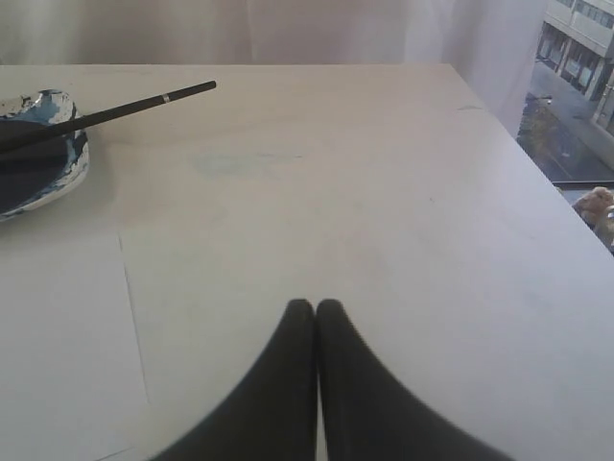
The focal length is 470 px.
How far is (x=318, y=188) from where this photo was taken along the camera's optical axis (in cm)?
43.5

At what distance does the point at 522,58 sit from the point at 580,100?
63.19 inches

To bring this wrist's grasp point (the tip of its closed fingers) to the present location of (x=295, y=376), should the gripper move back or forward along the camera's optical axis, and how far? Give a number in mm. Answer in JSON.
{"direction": "back", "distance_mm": 38}

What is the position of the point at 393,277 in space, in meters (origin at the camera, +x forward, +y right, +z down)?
(0.343, 0.064, 0.049)

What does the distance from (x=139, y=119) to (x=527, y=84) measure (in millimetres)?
628

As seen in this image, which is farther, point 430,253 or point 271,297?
point 430,253

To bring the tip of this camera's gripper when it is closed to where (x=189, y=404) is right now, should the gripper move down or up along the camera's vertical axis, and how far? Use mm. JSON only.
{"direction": "down", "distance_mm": 73}

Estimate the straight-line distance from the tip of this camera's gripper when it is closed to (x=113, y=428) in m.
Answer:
0.186

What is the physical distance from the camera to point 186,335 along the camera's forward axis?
30.0cm

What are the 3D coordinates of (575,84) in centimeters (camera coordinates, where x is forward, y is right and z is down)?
(215.6, 121.5, -56.5)

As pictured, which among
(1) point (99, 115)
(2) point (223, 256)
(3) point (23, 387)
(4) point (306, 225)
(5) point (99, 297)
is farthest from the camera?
(1) point (99, 115)

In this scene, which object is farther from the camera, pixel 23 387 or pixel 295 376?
pixel 23 387

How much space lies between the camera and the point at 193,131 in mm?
526

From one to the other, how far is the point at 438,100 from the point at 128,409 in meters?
0.495

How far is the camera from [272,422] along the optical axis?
69 millimetres

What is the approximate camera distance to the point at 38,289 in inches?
13.03

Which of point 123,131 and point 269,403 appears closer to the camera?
point 269,403

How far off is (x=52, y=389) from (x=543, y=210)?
1.275 feet

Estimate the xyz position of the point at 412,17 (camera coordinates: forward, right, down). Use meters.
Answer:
(0.734, 0.163, -0.296)

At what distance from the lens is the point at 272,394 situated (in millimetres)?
77

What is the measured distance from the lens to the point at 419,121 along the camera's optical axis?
55.0cm

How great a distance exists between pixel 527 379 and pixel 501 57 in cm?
63.4

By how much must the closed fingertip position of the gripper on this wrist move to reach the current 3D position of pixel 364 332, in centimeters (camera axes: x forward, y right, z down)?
(18.3, 3.5, 4.5)

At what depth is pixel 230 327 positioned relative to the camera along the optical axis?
0.305 metres

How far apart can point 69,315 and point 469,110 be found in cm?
47.6

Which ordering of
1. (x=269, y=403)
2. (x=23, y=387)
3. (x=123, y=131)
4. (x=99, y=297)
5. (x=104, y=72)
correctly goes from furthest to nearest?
(x=104, y=72) > (x=123, y=131) > (x=99, y=297) > (x=23, y=387) > (x=269, y=403)

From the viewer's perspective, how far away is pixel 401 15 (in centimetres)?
73.2
